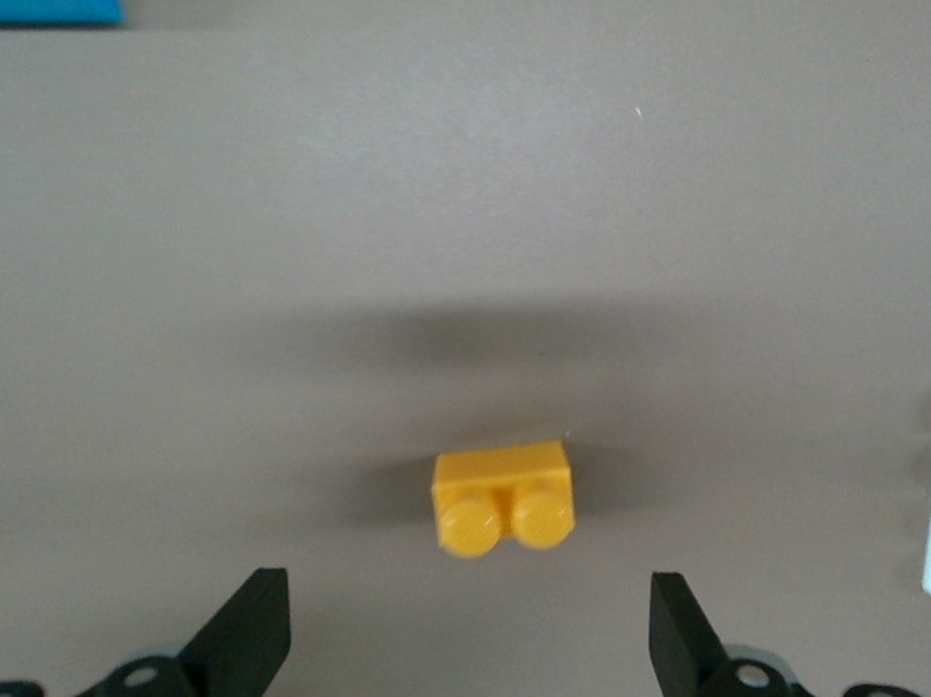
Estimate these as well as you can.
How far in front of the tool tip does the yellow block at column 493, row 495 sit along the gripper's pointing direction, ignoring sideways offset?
Around 11.4 centimetres

